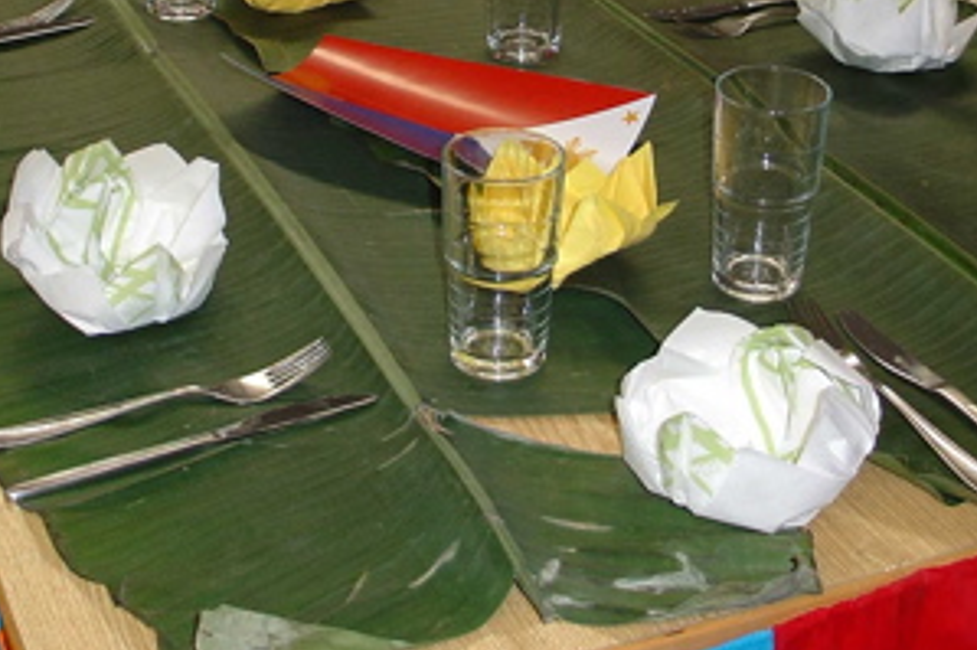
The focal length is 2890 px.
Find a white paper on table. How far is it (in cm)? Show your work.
Pixel: (746, 422)
Endpoints: (615, 403), (874, 439)
Size in pixels = sqrt((874 - 615)^2 + (439 - 403)^2) = 261 px
Actual size: about 14.5 cm
Depth = focal length * actual size / size in pixels = 2890 * 14.5 / 261 = 160.6 cm
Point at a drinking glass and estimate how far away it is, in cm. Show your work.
Pixel: (501, 249)
Endpoints: (498, 380), (504, 132)
Size in pixels = sqrt((504 - 498)^2 + (380 - 132)^2) = 248 px
Actual size: about 14.9 cm
Depth = focal length * actual size / size in pixels = 2890 * 14.9 / 248 = 173.6 cm
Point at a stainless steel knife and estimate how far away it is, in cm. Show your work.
Pixel: (191, 445)
Endpoints: (11, 494), (374, 393)
Size in pixels = sqrt((374 - 11)^2 + (494 - 393)^2) = 377 px
Actual size: about 22.2 cm
Depth = focal length * actual size / size in pixels = 2890 * 22.2 / 377 = 170.2 cm
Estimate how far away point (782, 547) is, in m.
1.605
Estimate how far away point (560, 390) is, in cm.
174.5
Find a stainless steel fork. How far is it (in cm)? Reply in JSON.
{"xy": [145, 400], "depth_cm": 171.4}
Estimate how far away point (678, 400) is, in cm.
162.2
